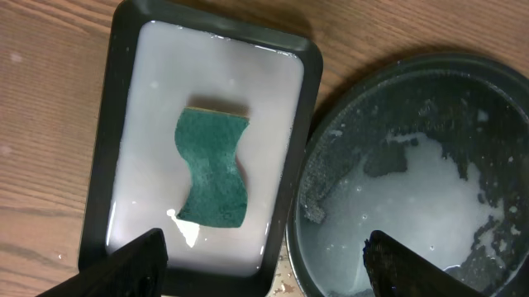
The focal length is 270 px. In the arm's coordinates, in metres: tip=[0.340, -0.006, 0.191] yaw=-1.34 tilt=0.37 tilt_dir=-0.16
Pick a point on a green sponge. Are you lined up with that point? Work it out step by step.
Green sponge: at (208, 132)
Going straight down, the gripper lands at: (239, 160)
Error right in the picture: about -0.030 m
Error up in the picture: about 0.032 m
Picture right, in the arm's axes = (cos(yaw), sin(yaw)) = (cos(-1.34), sin(-1.34)) = (0.229, -0.973)
Picture up, in the arm's axes = (-sin(yaw), cos(yaw)) = (0.973, 0.229)
Move = error right * picture right + error up * picture up = -0.030 * (0.229, -0.973) + 0.032 * (0.973, 0.229) = (0.024, 0.037) m
New position = tip + move = (0.340, -0.006) + (0.024, 0.037) = (0.364, 0.031) m
Length of the move = sqrt(0.024^2 + 0.037^2) = 0.044 m
Lined up (within 0.02 m)? 0.044 >= 0.02, so no
